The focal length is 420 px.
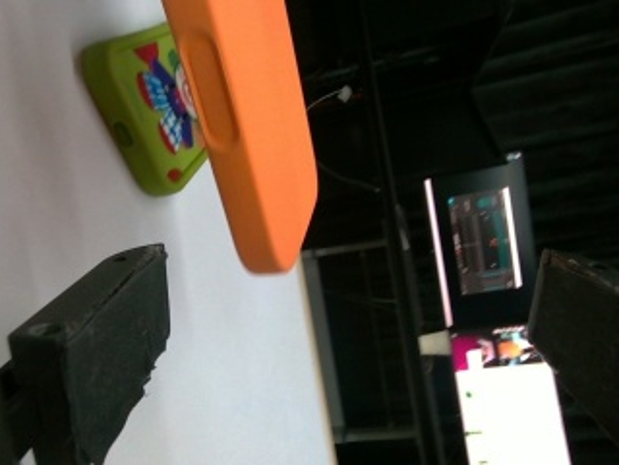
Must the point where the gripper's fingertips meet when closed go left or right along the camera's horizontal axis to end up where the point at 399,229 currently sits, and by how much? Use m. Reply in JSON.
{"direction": "right", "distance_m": 0.219}

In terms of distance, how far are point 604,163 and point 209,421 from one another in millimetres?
1771

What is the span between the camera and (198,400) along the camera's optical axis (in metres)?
0.23

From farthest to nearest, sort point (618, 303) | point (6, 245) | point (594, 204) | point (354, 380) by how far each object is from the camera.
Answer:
point (354, 380) → point (594, 204) → point (6, 245) → point (618, 303)

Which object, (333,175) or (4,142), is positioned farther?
(333,175)

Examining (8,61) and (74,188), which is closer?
(8,61)

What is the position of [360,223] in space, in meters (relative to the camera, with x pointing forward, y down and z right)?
(1.697, -0.035, 0.206)

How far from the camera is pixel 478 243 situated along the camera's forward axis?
1368 millimetres

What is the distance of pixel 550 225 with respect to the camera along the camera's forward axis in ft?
5.30

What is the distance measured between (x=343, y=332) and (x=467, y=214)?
844 millimetres

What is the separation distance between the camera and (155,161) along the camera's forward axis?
0.20m

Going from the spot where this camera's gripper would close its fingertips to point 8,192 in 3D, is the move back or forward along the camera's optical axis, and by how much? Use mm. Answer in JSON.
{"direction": "forward", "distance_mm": 26}

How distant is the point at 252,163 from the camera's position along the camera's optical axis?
0.10 m

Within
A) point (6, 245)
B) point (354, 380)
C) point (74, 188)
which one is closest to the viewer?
point (6, 245)

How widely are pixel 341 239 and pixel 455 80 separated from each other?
28.33 inches

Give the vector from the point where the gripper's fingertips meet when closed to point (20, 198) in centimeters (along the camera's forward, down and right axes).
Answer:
(3.0, -1.8, -10.7)

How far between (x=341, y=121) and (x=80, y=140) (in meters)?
1.50

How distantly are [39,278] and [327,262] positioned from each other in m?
1.73

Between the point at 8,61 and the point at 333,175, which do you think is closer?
the point at 8,61

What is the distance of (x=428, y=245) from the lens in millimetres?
1417

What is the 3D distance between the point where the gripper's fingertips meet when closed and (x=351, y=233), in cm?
160.7

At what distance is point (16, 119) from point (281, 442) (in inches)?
11.58

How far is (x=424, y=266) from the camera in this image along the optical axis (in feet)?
4.71

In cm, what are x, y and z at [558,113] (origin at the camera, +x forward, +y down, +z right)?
(155.0, -44.0, 92.0)

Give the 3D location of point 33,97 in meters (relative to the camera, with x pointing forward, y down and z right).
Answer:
(0.154, -0.050, -0.102)

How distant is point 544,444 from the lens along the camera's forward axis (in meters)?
1.43

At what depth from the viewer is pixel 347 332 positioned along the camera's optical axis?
6.297 feet
